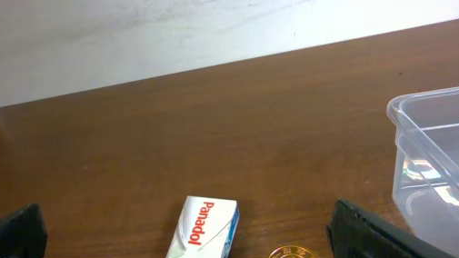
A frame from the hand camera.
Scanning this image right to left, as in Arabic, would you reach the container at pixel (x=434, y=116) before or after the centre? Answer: before
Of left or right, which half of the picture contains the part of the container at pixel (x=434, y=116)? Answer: right
